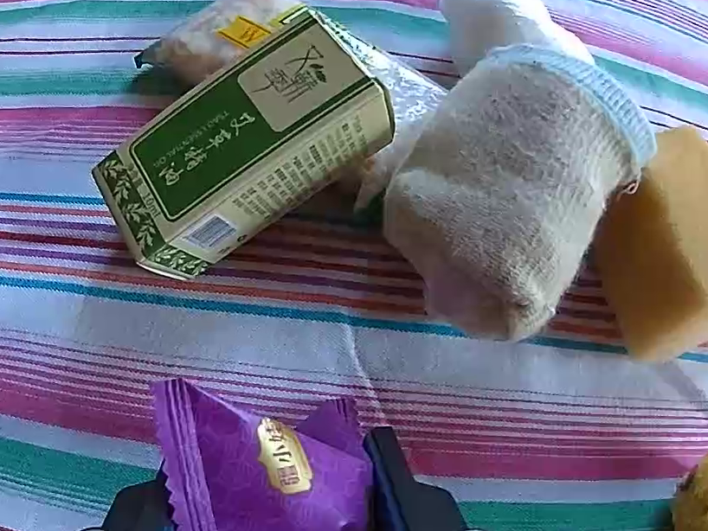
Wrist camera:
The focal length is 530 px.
(1) Listing them right to left as the camera sees them, which should I name first, the small snack packet @ (x=216, y=29) or the tan sponge?
Solution: the tan sponge
(2) Would 'it's to the right of the tan sponge' be a correct hint for locating the purple snack packet @ (x=268, y=510) in this photo?
Solution: no
(3) If y coordinates were measured upward from the bottom edge of the photo, which of the small snack packet @ (x=216, y=29) or the tan sponge would have the smaller y?
Solution: the tan sponge
(4) If this photo were turned upside down, which would then appear higher in it: the tan sponge or the purple snack packet @ (x=268, y=510)?
Solution: the purple snack packet
(5) With only the camera's flash as light, would the small snack packet @ (x=216, y=29) receive more flash light than the purple snack packet @ (x=268, y=510)?
Solution: no
(6) Suppose a robot drags the small snack packet @ (x=216, y=29) a little to the left. Relative to the image, is that away from the centre or toward the centre?
Solution: away from the centre
